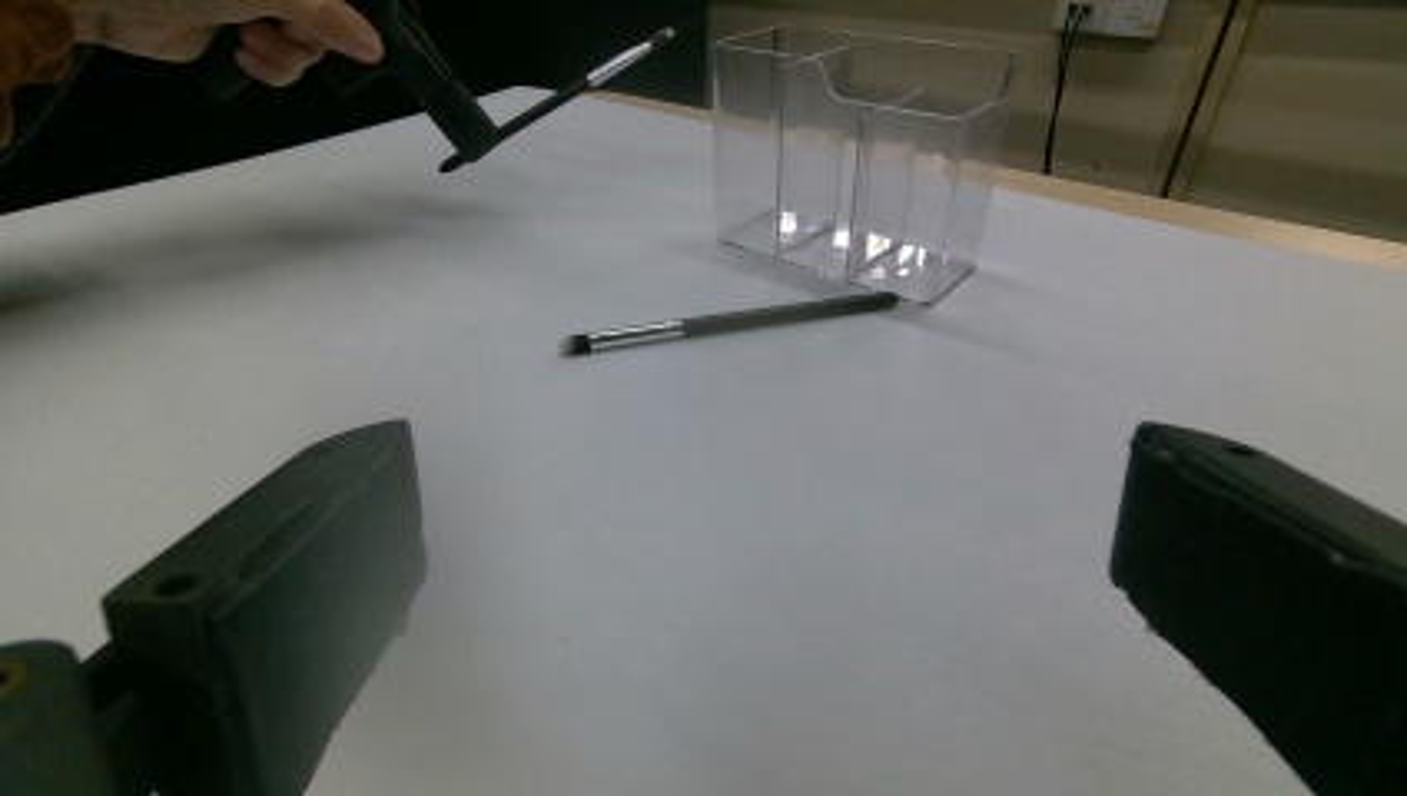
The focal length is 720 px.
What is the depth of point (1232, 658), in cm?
7.6
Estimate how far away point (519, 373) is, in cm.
29.9
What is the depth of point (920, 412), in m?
0.270
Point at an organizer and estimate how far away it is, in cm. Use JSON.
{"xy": [857, 114], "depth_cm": 30.4}
